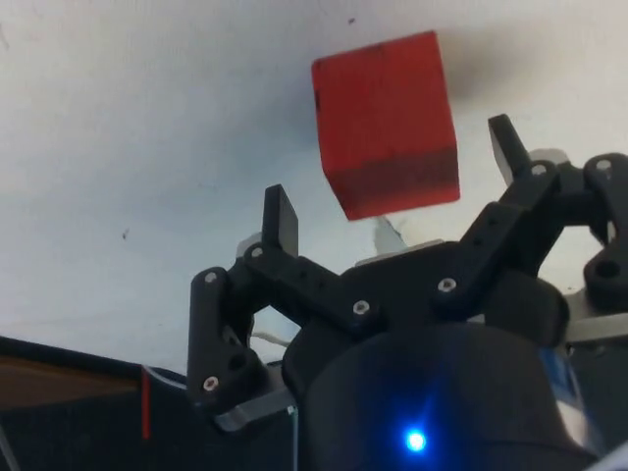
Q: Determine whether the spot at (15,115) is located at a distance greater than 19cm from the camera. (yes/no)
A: yes
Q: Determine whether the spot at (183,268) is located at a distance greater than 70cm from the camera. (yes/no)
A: no
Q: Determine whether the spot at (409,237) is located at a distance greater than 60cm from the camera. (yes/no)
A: no
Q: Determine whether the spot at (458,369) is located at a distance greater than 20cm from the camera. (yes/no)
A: no
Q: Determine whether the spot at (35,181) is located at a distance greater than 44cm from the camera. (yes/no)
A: no
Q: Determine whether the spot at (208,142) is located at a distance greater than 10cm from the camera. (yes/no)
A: yes
